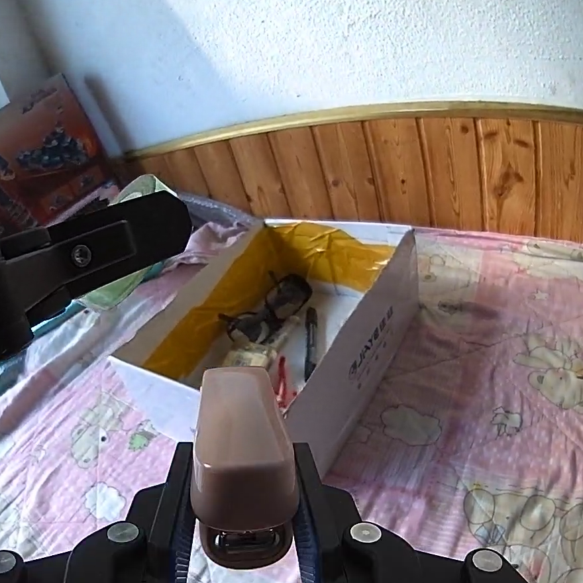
> Which one is more distant from the lens: the box or the pinkish-brown stapler?
the box
> For the pinkish-brown stapler, is its width over 5 centimetres?
no
> Length of the straight line joining the box @ (377, 354) and the pinkish-brown stapler @ (241, 447)?
approximately 33.8 centimetres
